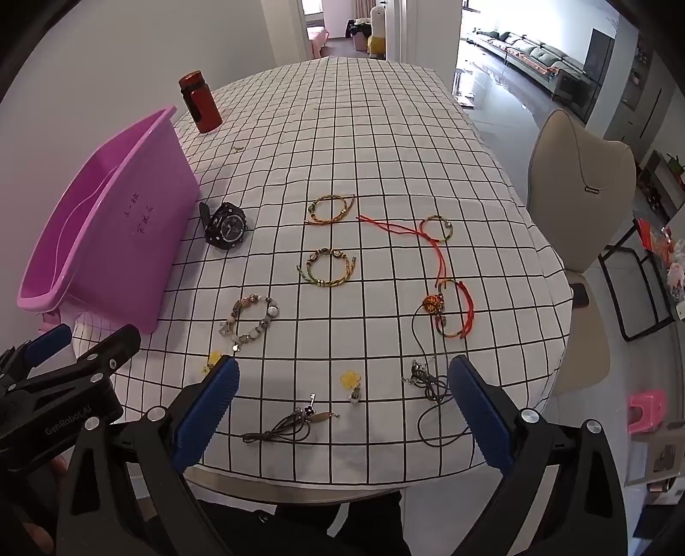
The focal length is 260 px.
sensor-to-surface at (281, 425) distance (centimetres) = 25.4
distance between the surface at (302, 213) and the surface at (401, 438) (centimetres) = 32.8
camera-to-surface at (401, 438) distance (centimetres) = 24.1
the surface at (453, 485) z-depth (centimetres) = 79.2
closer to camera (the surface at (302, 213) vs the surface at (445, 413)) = surface at (445, 413)
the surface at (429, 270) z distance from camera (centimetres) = 32.1
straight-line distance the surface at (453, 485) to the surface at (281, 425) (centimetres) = 98.9
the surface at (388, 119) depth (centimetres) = 48.5
